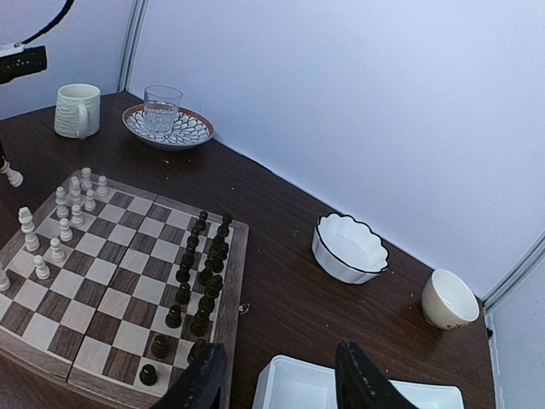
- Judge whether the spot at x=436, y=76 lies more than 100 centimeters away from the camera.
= No
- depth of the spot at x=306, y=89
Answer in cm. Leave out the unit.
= 57.8
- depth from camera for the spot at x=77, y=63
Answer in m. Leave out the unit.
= 0.574
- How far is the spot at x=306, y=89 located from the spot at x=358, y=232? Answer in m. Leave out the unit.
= 0.313
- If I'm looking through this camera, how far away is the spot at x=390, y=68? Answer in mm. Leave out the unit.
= 496
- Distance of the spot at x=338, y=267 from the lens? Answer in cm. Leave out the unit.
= 41.5
